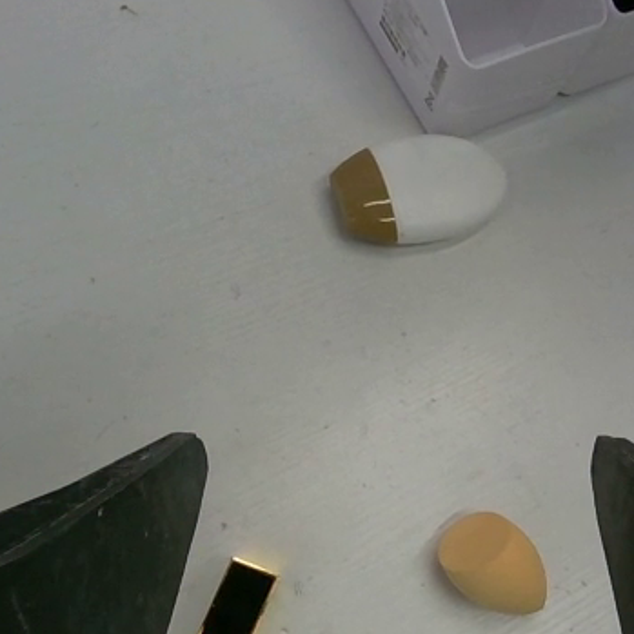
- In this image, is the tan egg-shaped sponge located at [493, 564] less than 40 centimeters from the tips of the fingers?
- Yes
